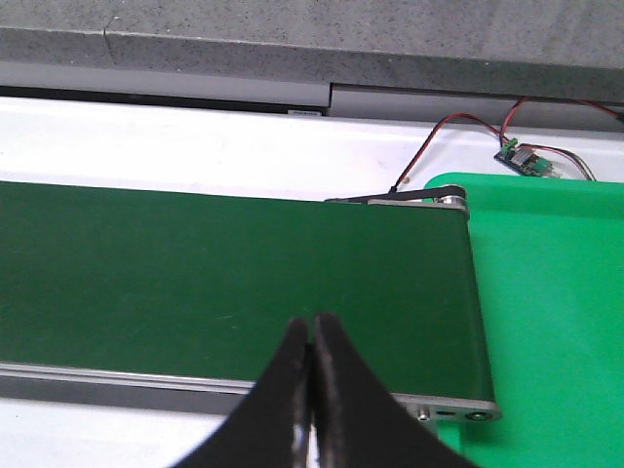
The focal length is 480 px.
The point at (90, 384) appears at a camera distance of 30.4 centimetres.
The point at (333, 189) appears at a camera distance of 47.7 centimetres.
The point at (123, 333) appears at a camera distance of 31.0 centimetres.
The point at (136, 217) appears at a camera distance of 36.8 centimetres.
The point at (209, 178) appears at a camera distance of 48.2 centimetres.
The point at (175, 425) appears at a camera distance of 33.8 centimetres.
